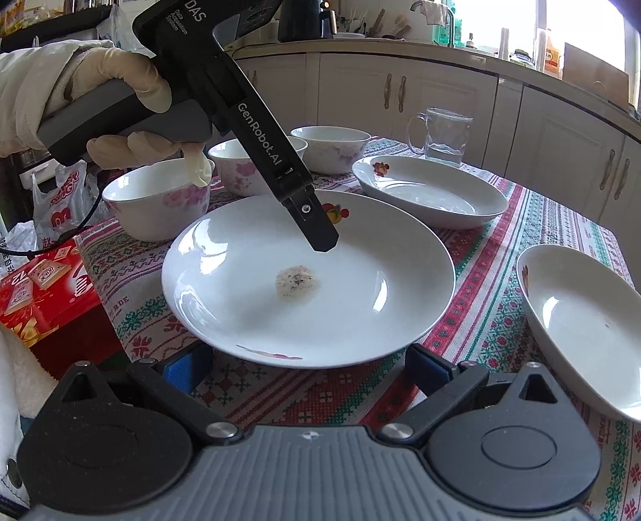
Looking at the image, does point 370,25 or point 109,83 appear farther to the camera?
point 370,25

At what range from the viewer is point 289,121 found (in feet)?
4.340

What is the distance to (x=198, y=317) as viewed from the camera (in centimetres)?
14.8

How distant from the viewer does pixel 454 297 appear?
0.194 m

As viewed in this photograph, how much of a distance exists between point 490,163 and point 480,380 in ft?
3.325

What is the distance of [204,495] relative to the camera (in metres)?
0.038

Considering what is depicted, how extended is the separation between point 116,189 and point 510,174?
3.425ft

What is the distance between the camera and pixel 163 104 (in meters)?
0.135

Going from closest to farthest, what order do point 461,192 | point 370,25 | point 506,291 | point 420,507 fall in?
point 420,507, point 506,291, point 461,192, point 370,25

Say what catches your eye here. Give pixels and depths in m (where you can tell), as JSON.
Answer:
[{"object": "brown stain", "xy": [309, 281], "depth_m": 0.199}, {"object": "flat plate", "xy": [431, 190], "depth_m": 0.351}, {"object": "red box", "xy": [44, 289]}, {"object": "glass mug", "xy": [441, 136]}]

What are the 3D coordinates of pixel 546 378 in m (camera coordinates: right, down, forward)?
(0.074, 0.032, 0.068)

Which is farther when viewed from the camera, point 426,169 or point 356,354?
point 426,169

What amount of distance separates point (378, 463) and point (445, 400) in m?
0.030

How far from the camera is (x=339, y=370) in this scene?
0.147m

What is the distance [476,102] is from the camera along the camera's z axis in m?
0.744

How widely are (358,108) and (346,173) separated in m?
0.866

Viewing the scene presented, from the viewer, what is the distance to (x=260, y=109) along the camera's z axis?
115 mm

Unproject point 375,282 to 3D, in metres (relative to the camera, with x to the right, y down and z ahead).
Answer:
(0.044, 0.004, 0.200)
